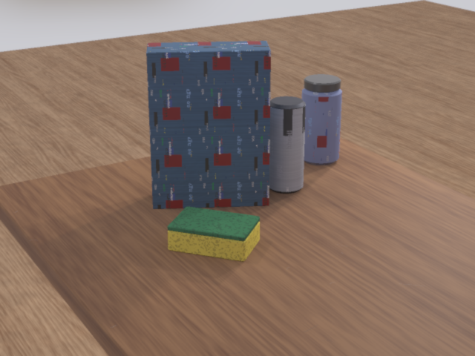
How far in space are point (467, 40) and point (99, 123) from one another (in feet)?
9.478

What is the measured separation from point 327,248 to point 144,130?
3.044 meters

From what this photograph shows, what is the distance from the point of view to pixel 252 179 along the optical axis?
1178 mm

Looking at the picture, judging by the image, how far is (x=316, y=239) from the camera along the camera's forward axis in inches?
43.15

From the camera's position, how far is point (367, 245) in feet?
3.543

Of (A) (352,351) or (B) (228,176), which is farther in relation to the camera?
(B) (228,176)

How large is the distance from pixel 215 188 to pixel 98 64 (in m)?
4.205

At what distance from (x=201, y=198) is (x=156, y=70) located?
7.56 inches

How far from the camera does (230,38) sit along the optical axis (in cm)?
588.5

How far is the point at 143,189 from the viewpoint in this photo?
4.105 ft

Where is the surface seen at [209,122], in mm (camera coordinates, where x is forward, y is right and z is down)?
(1142, -37, -75)

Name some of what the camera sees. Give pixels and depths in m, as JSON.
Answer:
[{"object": "jar", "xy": [322, 119], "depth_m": 1.306}, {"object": "box", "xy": [209, 123], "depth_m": 1.143}]

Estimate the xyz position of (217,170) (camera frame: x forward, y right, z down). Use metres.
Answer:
(1.169, -0.028, -0.010)

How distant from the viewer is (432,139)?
3.932 metres

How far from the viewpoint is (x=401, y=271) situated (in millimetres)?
1013

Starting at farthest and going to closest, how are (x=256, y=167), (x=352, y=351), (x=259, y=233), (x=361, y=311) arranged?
(x=256, y=167)
(x=259, y=233)
(x=361, y=311)
(x=352, y=351)

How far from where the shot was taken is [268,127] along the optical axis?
1.151 metres

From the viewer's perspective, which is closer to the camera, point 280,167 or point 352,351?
point 352,351
